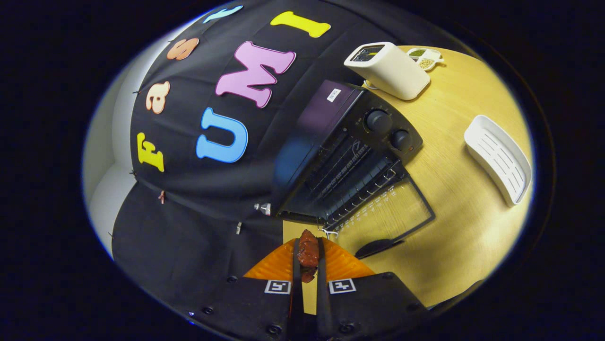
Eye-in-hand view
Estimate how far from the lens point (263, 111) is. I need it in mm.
It's 696 millimeters away.

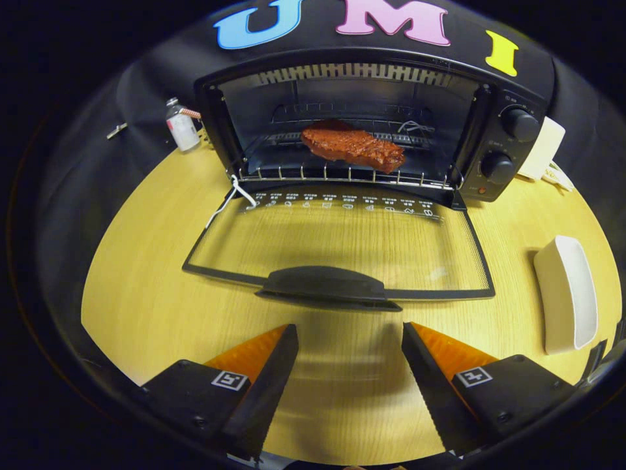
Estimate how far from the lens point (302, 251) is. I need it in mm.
It's 207 millimeters away.

